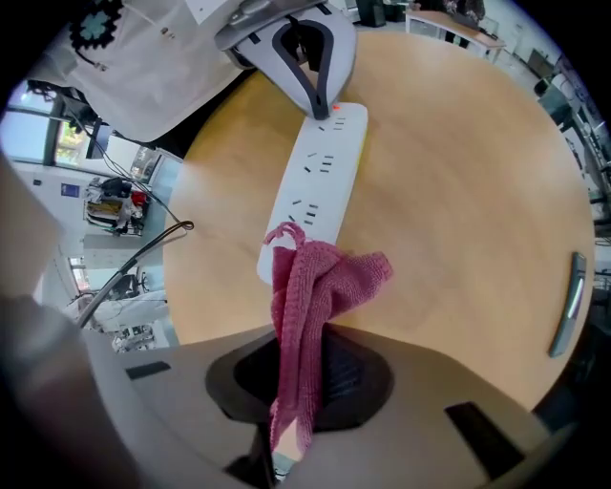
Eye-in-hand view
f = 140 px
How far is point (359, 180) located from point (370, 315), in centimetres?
Around 12.5 centimetres.
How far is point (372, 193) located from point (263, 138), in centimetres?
Around 18.1 centimetres.
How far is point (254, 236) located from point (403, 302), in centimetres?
Around 17.0 centimetres.
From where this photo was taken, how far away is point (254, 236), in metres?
0.169 metres from the camera.
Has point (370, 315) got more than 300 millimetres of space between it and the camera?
no
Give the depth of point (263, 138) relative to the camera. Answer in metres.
Its depth is about 0.182 metres.
